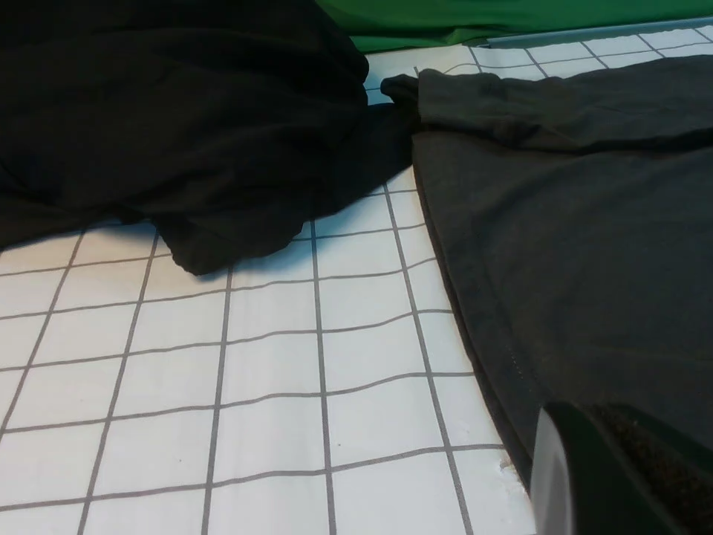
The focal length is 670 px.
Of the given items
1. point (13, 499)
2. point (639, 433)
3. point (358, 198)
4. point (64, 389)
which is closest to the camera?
point (639, 433)

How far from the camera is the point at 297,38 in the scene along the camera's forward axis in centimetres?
43.5

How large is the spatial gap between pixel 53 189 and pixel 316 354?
186 millimetres

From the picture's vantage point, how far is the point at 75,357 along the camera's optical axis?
1.074ft

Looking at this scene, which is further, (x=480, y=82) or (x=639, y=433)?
(x=480, y=82)

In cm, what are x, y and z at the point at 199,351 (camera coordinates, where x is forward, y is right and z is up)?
(32.4, -7.6, -4.1)

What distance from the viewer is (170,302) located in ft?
1.166

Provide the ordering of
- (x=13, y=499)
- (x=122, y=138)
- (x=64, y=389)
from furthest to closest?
1. (x=122, y=138)
2. (x=64, y=389)
3. (x=13, y=499)

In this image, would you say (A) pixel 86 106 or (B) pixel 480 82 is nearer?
(A) pixel 86 106

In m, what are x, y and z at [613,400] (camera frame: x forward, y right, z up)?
(0.279, 0.105, -0.055)

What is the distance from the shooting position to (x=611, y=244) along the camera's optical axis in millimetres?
356

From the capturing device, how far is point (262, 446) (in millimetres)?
276

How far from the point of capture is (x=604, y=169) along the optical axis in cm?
41.7

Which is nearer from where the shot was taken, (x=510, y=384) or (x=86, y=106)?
(x=510, y=384)

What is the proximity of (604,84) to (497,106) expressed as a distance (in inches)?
3.73

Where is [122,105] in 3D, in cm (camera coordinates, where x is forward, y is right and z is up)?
(36.4, -12.7, 8.8)

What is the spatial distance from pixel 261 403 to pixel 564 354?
137 millimetres

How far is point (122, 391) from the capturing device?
1.004ft

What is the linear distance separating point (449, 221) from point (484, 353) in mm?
107

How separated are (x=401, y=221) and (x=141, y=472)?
0.670 feet

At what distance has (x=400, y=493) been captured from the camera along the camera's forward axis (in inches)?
10.00

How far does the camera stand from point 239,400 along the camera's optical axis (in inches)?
11.68

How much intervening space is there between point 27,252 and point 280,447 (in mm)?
227
